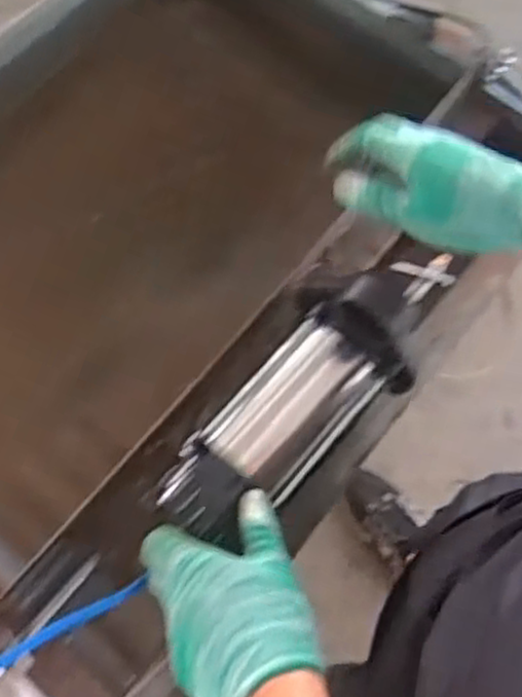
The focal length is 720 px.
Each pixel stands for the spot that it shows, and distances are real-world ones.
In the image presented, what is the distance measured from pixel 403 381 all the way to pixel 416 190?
194 millimetres

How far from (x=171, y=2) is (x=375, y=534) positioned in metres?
0.961

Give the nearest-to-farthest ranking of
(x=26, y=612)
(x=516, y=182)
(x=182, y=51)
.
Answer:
(x=516, y=182), (x=26, y=612), (x=182, y=51)

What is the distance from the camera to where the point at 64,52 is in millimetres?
807

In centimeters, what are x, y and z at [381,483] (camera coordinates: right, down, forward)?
(21.9, 24.2, 138.6)

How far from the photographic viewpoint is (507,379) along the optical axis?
146.9cm

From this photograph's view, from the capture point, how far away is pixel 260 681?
1.425ft

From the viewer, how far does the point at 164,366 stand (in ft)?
2.937

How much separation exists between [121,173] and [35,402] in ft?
0.973

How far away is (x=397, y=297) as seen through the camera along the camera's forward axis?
53.6cm

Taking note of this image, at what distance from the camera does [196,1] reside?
89.5cm

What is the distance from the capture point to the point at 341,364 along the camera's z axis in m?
0.608

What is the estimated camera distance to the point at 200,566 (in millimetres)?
486

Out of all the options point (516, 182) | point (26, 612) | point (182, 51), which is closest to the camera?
point (516, 182)

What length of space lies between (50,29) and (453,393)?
1.017m

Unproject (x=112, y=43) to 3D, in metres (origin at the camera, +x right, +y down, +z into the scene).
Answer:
(-0.180, -0.370, 0.831)

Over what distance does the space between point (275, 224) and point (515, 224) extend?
0.475 meters

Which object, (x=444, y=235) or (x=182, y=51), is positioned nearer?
(x=444, y=235)

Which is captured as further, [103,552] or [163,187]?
[163,187]

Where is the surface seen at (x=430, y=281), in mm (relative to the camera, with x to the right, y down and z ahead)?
(142, -60, 621)

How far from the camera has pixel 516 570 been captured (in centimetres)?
40.8

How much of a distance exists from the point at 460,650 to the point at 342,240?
1.318 feet

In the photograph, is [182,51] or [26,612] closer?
[26,612]
